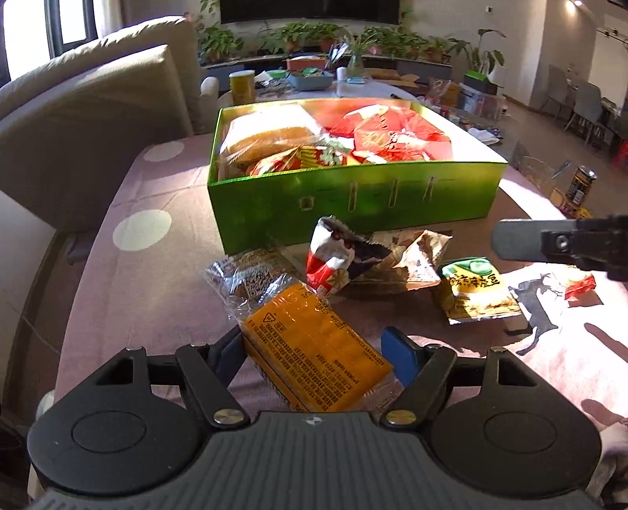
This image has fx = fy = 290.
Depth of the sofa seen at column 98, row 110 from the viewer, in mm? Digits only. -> 366
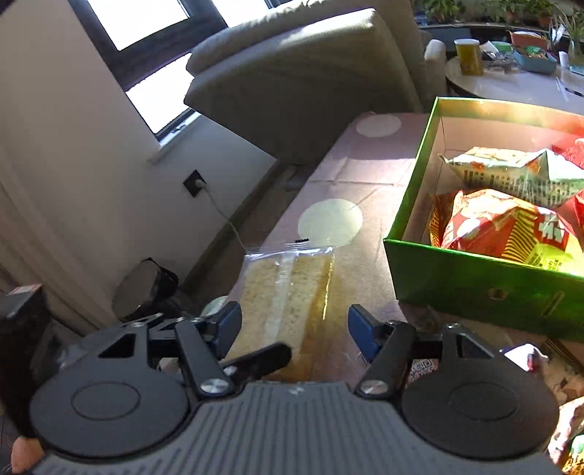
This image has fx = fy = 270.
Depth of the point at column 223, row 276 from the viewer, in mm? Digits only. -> 1036
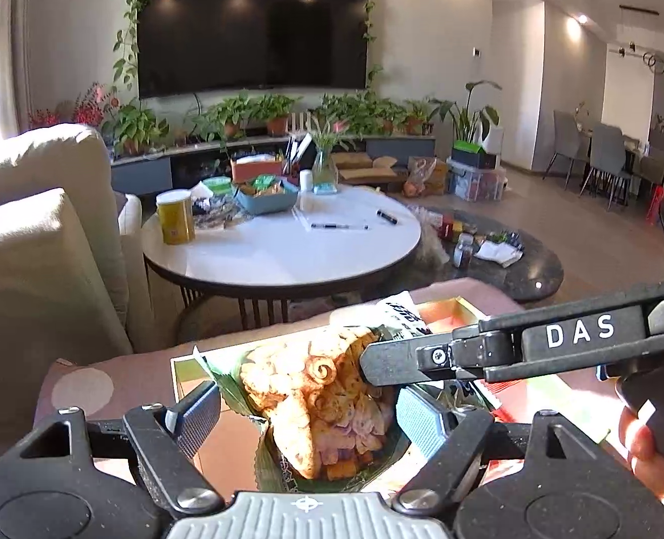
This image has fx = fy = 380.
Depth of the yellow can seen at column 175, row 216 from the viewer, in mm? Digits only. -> 813
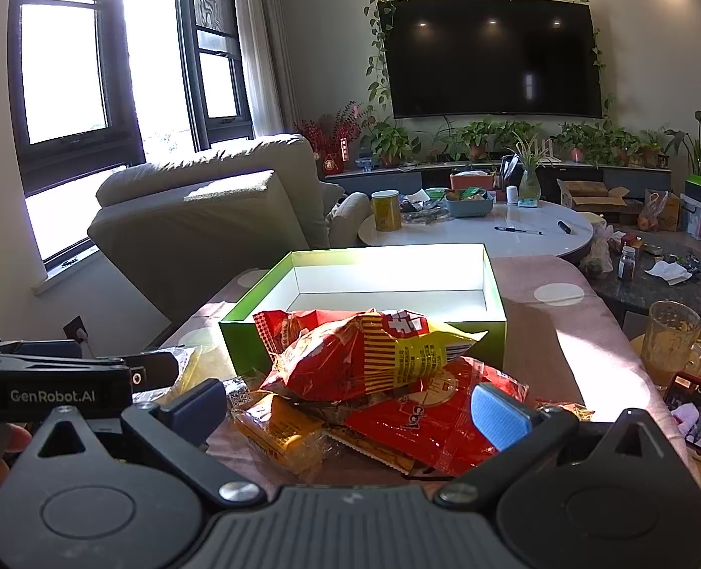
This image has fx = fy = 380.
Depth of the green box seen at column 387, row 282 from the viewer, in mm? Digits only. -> 508
